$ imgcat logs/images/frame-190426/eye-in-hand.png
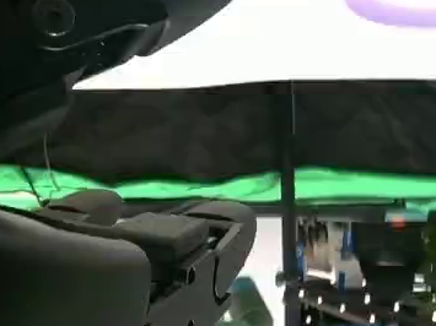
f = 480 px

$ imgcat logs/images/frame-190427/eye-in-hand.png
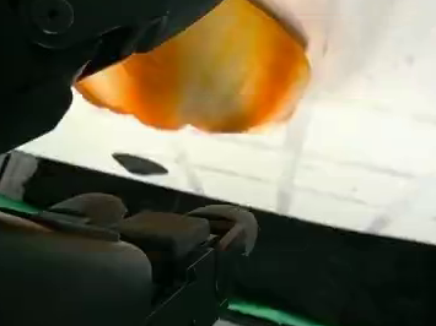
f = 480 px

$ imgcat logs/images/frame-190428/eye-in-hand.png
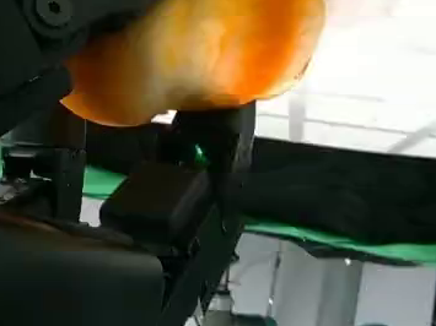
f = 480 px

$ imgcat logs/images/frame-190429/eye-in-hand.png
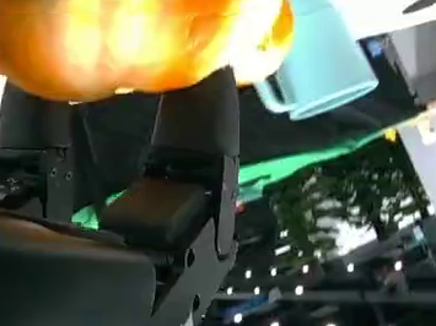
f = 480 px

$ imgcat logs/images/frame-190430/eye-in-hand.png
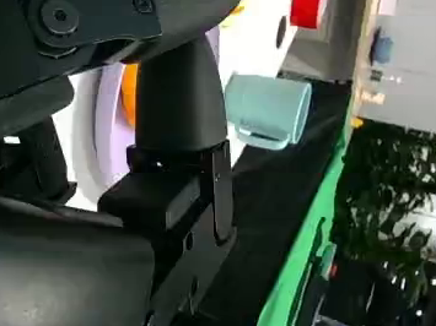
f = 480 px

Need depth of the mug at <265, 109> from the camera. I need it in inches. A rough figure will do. 24
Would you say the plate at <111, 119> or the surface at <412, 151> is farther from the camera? surface at <412, 151>
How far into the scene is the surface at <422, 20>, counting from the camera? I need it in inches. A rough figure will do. 86
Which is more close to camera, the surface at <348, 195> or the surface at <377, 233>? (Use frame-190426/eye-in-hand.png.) surface at <348, 195>
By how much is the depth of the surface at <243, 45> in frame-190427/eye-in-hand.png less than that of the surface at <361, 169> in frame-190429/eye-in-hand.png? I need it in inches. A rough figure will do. 151
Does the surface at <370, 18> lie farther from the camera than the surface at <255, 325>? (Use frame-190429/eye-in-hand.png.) No.
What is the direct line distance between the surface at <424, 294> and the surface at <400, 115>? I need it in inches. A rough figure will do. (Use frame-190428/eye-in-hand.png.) 66
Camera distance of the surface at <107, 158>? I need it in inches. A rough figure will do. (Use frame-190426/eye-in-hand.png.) 34
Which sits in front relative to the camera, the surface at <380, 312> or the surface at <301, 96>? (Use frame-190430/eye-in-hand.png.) surface at <301, 96>
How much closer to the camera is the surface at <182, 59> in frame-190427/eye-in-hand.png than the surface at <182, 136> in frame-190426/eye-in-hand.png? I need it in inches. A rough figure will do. 29
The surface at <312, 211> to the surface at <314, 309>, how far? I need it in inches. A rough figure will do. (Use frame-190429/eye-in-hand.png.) 63
